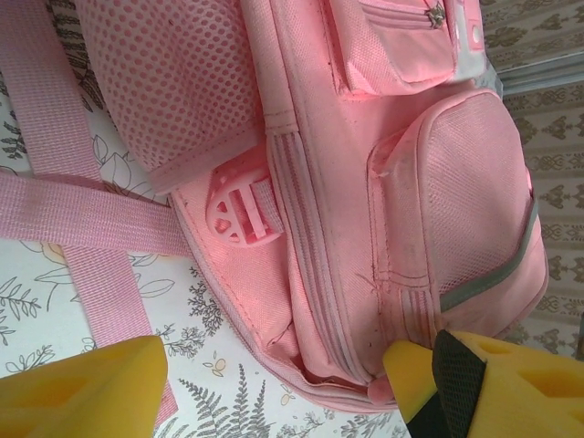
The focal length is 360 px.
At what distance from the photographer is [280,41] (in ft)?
0.417

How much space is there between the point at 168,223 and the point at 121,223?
25mm

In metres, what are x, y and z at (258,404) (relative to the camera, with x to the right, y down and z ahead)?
(-0.025, 0.128, 0.244)

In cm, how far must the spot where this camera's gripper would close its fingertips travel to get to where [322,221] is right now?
6.6

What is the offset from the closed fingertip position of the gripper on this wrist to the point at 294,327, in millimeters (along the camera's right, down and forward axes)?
(-2, 23, 95)

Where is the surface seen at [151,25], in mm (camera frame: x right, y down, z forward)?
(-49, -66, 120)

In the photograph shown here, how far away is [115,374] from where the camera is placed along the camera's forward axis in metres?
0.070

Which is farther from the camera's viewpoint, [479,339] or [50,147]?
[50,147]

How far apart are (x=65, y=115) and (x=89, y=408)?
137mm

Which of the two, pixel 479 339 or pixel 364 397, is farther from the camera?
pixel 364 397

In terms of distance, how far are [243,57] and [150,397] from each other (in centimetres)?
11.3

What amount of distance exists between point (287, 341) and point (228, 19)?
0.151 m

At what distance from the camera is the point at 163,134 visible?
0.133m

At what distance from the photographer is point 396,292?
17.2 centimetres

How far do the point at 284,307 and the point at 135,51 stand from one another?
0.413 feet

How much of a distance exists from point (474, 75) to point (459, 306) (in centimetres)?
19.6

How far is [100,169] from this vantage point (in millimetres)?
167

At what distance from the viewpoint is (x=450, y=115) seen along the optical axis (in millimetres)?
184

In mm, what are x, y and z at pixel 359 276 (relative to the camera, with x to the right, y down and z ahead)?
(30, 27, 167)

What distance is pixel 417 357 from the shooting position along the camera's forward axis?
165mm

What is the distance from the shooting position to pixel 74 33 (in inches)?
6.19

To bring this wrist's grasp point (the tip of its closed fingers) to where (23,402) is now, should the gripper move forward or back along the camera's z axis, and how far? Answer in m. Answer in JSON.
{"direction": "back", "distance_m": 0.029}

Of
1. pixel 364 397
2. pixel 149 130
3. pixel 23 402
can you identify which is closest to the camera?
pixel 23 402

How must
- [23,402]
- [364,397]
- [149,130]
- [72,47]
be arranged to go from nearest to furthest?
[23,402], [149,130], [72,47], [364,397]

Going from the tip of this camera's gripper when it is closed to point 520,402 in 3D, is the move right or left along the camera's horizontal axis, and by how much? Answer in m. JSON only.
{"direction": "right", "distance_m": 0.037}

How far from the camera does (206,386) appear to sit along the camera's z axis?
213mm

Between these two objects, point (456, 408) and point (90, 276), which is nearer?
point (456, 408)
